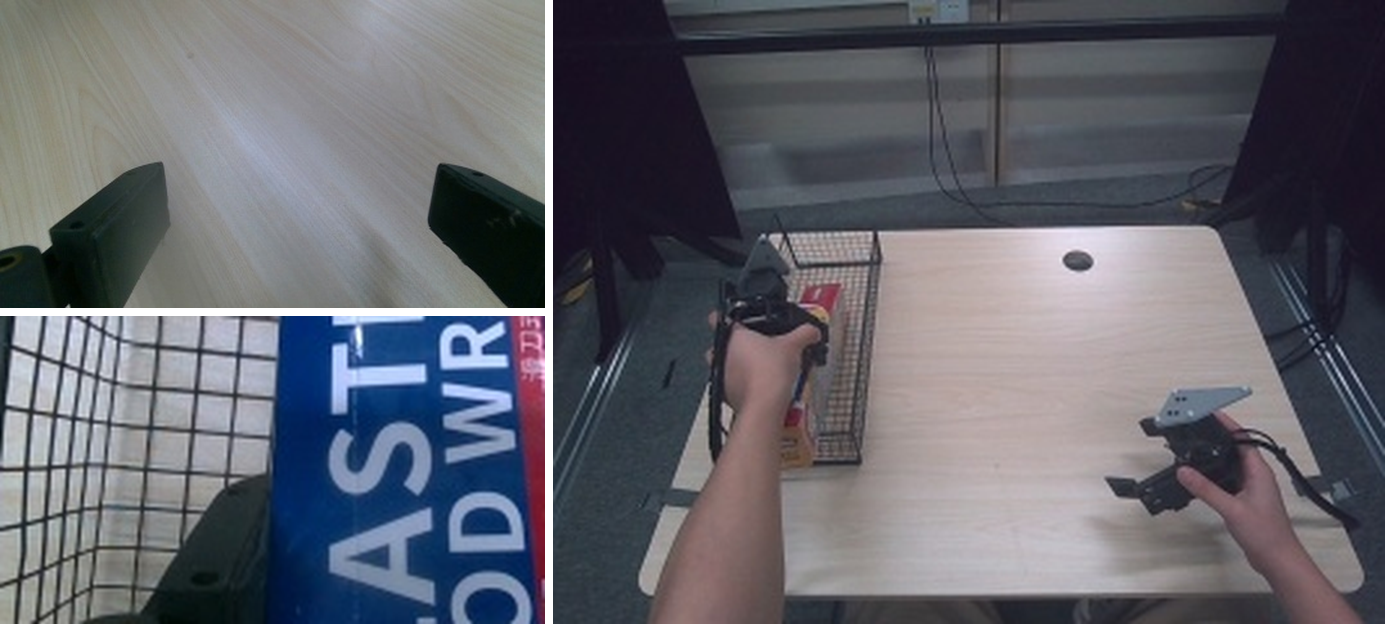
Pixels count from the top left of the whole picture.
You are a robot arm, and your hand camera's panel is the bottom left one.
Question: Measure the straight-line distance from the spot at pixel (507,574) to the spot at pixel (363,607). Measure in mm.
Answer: 18 mm

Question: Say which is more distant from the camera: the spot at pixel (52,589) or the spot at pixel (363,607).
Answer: The spot at pixel (52,589)

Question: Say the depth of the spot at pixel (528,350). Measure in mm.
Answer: 81 mm

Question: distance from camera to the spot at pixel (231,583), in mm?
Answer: 71 mm

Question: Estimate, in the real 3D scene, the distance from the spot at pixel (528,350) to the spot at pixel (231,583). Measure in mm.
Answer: 48 mm

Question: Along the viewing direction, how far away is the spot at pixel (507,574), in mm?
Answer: 74 mm

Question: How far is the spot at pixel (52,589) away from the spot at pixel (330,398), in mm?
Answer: 165 mm

